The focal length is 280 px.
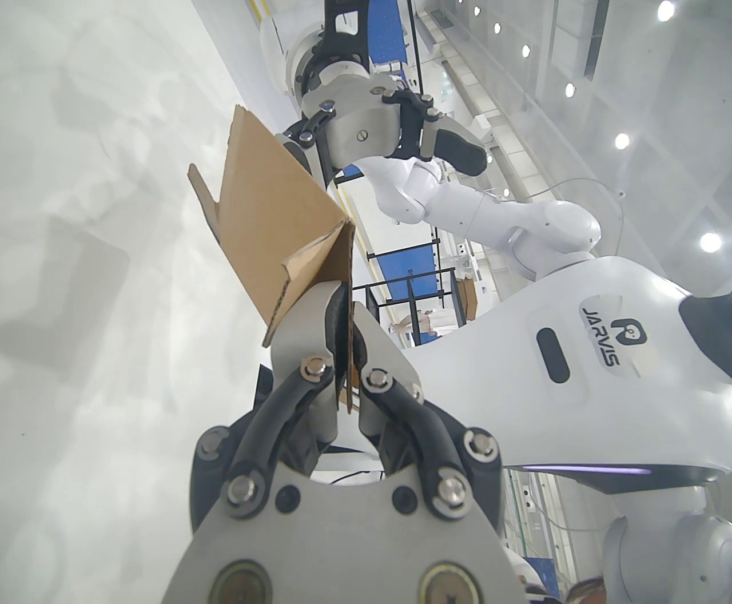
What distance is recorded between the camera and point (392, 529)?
5.3 centimetres

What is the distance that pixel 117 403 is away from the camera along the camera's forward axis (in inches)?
8.56

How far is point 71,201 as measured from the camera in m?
0.204

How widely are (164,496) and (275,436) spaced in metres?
0.268

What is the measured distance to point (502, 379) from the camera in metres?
0.362

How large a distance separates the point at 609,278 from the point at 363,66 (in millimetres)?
375

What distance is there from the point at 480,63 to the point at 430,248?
4581 mm

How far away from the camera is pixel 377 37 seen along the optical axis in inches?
86.55

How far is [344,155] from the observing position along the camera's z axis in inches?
8.03

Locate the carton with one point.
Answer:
(268,228)

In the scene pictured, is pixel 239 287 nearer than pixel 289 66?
No

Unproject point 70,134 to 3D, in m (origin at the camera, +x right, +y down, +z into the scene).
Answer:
(-0.232, -0.144, 0.205)

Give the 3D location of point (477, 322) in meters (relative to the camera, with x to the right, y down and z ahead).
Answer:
(0.210, 0.025, 0.447)

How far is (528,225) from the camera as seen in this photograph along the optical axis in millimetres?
460

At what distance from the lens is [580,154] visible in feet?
12.396

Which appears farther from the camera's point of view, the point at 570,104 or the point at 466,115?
the point at 466,115

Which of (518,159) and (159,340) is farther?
(518,159)

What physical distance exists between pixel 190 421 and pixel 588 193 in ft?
17.160
